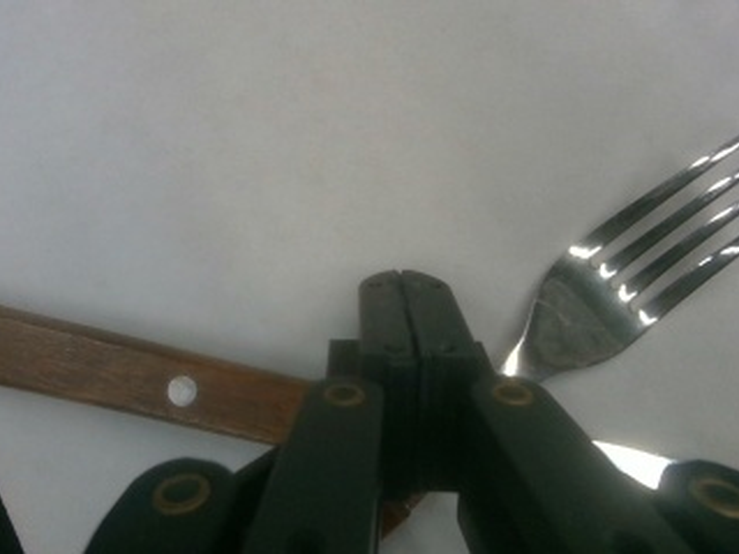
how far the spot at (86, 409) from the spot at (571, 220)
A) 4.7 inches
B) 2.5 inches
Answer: A)
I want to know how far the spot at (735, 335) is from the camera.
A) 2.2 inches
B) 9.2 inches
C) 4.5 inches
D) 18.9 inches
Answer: C)
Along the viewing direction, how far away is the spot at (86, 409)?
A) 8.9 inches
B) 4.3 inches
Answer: B)
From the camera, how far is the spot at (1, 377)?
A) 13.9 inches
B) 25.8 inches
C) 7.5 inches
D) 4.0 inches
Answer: D)
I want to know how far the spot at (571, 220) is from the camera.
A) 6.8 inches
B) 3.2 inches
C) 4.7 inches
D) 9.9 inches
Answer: C)
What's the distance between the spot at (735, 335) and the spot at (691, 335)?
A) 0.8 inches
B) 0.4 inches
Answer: B)
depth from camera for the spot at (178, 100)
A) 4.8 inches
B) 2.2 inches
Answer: A)
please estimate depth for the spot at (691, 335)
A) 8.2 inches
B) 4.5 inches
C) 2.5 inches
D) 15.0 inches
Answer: B)
